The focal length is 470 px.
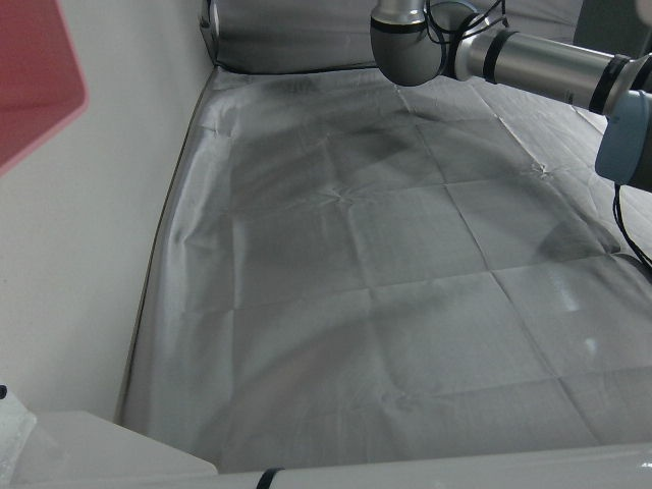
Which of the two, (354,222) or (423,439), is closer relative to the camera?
(423,439)

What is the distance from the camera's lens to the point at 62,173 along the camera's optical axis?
0.445m

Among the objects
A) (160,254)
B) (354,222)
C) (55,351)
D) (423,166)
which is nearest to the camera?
(55,351)

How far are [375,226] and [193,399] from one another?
0.369 meters

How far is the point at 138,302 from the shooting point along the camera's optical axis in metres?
0.600

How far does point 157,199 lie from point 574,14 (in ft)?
3.779

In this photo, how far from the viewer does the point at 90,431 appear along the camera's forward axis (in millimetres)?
338

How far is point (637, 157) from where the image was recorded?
0.594m

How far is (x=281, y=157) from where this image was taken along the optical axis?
2.890ft

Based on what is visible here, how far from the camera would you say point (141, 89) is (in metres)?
0.658

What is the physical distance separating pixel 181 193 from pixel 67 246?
0.324m

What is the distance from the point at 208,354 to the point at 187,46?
0.635 meters

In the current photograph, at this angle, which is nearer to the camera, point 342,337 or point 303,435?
point 303,435

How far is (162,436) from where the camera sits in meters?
0.499

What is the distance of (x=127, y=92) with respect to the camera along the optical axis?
0.613m

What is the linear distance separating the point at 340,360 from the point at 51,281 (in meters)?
0.319

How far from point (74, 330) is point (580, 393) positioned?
538 mm

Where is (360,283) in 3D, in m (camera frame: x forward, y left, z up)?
(0.654, -0.045, -0.055)

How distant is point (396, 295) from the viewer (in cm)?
63.6

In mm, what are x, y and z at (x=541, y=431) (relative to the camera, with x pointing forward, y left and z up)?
(497, -226, -198)

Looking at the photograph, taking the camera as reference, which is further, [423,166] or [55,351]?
[423,166]

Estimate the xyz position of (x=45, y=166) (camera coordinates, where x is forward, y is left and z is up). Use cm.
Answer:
(41.7, 25.1, 6.9)

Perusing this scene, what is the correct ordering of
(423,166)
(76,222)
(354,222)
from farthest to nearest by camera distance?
(423,166)
(354,222)
(76,222)
